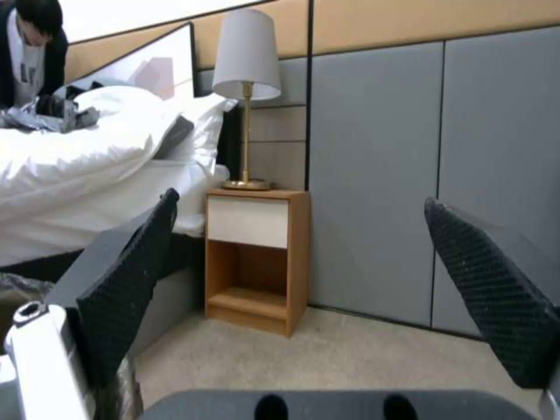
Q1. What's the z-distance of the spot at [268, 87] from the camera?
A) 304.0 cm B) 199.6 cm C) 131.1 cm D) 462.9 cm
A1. C

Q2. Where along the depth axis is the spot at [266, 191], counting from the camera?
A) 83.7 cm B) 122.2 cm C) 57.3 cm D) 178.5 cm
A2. B

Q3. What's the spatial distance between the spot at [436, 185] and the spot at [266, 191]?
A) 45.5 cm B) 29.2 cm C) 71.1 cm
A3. C

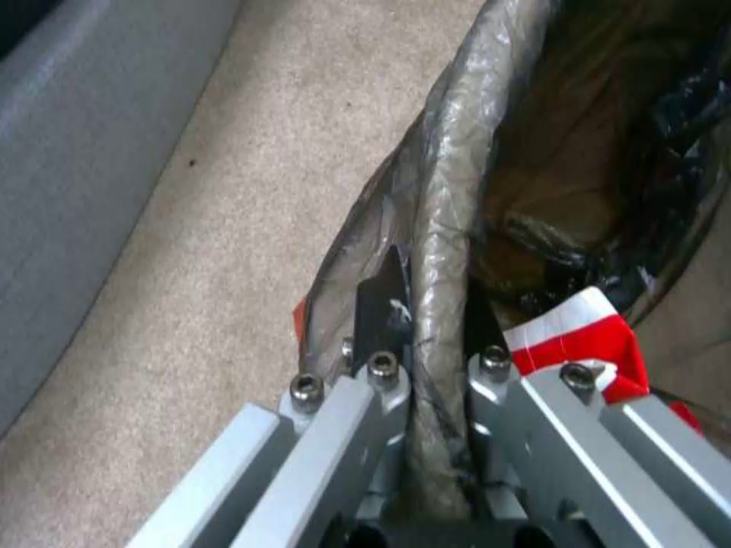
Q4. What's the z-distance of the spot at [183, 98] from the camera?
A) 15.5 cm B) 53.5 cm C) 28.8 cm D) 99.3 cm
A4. B

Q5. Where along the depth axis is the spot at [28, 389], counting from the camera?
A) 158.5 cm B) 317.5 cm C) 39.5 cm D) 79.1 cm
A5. C

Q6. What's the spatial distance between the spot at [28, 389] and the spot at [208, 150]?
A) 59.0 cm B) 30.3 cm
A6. B

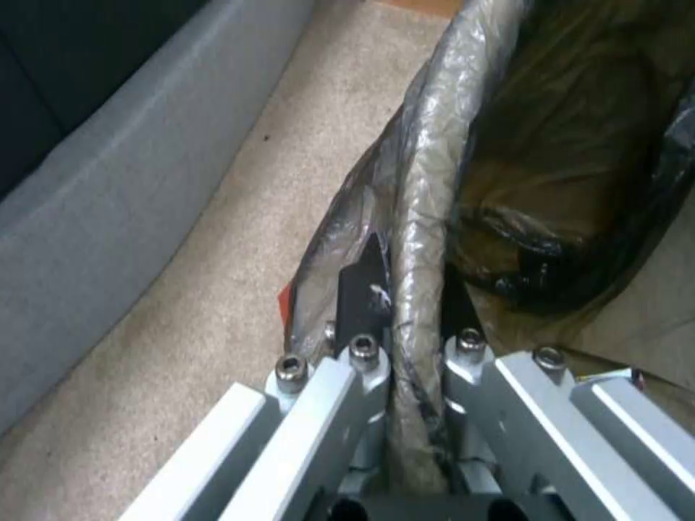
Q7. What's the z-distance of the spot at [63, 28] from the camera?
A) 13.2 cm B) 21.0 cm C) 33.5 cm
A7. C

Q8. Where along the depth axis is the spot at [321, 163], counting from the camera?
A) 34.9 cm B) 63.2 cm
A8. B

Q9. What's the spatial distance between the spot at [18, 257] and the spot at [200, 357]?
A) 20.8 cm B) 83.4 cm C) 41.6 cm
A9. A

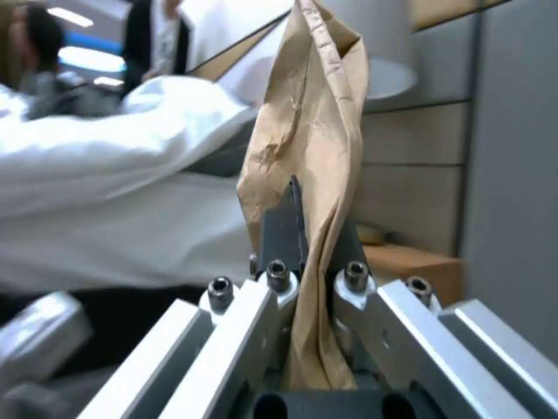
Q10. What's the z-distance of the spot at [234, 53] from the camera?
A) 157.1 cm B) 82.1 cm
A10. A

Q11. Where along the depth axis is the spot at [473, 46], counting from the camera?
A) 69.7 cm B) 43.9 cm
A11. A

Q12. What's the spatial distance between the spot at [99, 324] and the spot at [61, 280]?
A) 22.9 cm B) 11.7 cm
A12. B

